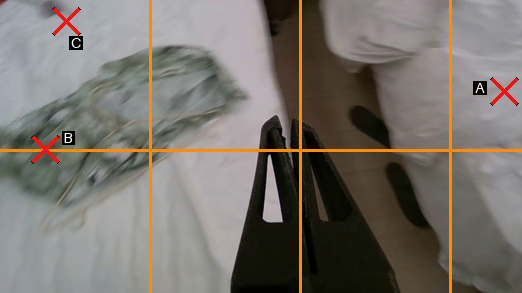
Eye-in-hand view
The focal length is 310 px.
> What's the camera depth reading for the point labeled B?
Roughly 541mm
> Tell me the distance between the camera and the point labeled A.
Roughly 676mm
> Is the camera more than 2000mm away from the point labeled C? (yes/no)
No
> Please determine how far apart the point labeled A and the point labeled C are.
Roughly 1095mm
